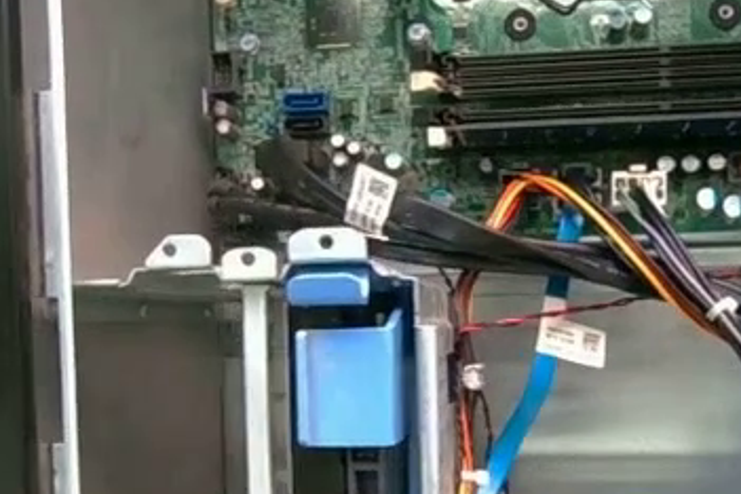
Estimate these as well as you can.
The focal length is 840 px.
the blue block at pixel <349, 368> is the destination; in depth from the camera, the motherboard at pixel <452, 15> goes closer
In image terms, the vertical direction the blue block at pixel <349, 368> must move to reach the motherboard at pixel <452, 15> is up.
